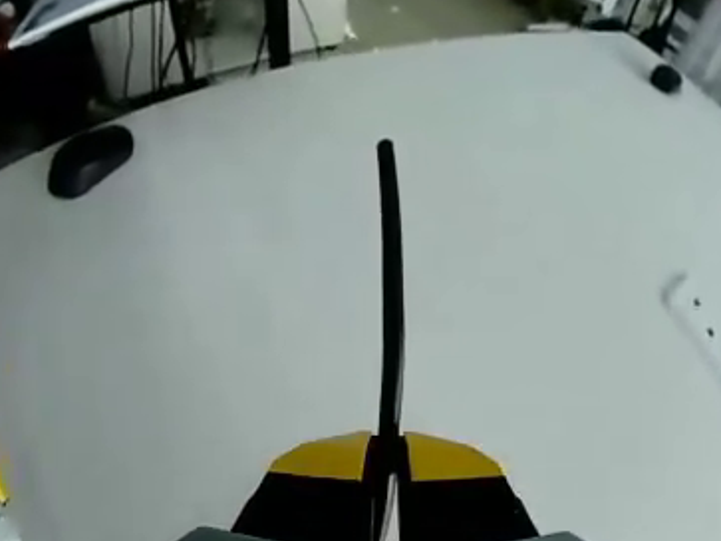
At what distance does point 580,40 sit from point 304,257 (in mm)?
687

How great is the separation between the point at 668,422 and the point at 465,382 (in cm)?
17.6

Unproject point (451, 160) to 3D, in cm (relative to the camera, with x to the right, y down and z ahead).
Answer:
(8.8, -10.5, 38.9)

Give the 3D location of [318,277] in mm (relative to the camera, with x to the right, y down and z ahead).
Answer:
(-30, 5, 307)

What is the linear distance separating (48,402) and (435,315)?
0.953 ft

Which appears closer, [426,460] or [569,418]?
[426,460]

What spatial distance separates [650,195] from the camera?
1.281 feet

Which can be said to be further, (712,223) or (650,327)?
(712,223)

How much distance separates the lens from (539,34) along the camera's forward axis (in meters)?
0.61

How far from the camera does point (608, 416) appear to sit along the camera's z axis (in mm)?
254

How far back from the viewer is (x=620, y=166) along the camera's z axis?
415mm

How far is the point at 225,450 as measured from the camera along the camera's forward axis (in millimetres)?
232

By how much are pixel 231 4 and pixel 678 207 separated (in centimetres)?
256.2

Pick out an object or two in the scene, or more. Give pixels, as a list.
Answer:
- cable (390, 273)

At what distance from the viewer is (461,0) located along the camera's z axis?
2467 mm

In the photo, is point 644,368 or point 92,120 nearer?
point 644,368

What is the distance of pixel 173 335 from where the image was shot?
0.27m

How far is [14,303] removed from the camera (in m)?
0.27
